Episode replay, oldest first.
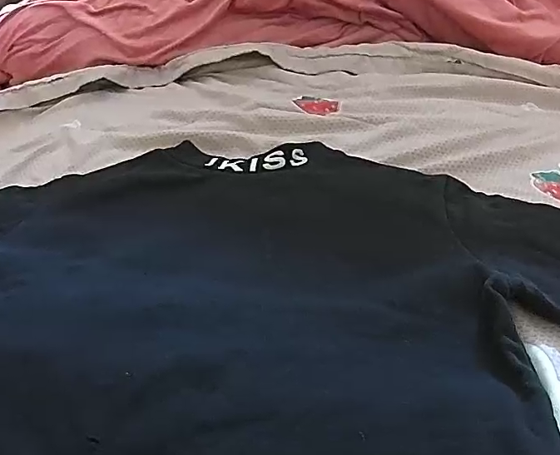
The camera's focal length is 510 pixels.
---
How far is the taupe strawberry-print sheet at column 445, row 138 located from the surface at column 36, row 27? approximately 676 mm
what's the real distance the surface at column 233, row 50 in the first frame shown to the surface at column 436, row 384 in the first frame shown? approximately 560 mm
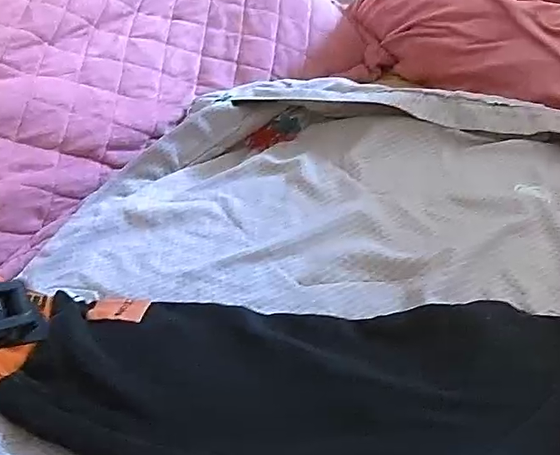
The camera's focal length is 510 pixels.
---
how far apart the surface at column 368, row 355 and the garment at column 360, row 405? approximately 39 mm
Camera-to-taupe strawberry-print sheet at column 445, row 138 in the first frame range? approximately 509 mm
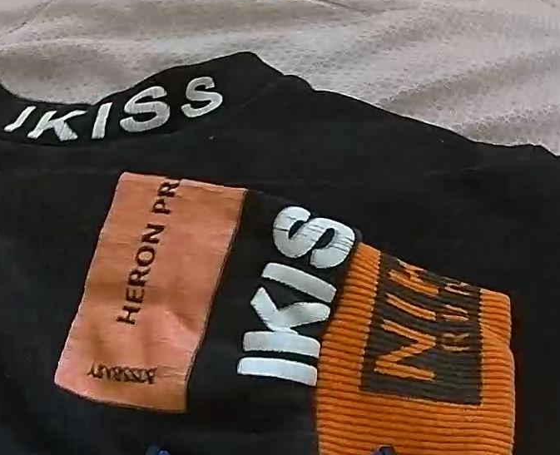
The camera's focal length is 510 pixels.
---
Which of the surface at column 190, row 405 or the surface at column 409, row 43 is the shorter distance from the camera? the surface at column 190, row 405
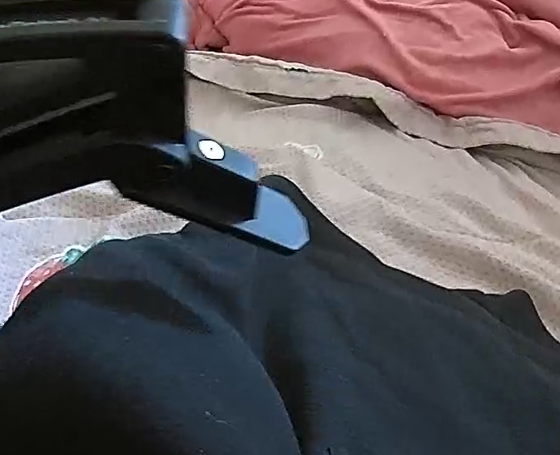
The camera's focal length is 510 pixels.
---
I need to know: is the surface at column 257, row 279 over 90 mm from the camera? yep
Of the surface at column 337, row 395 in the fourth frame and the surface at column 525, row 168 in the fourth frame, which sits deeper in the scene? the surface at column 525, row 168 in the fourth frame
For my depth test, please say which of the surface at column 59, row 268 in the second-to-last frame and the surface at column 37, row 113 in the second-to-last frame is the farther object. the surface at column 37, row 113 in the second-to-last frame
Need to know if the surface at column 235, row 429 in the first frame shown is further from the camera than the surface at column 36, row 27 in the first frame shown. nope
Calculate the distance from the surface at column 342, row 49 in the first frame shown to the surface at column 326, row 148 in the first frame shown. approximately 278 mm
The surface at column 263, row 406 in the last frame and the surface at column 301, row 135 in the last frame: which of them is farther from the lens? the surface at column 301, row 135 in the last frame
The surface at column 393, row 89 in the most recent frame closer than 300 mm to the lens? nope
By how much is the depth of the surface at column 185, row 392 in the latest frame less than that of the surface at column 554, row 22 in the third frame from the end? 421 mm
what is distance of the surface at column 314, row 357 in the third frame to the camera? approximately 118 mm
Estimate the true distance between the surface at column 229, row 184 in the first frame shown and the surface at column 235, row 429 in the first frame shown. approximately 251 mm
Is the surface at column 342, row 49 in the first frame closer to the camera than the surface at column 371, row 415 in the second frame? nope
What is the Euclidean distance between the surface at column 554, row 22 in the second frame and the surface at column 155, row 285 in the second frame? approximately 528 mm
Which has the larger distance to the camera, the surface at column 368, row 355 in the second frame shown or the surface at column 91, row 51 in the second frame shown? the surface at column 91, row 51 in the second frame shown
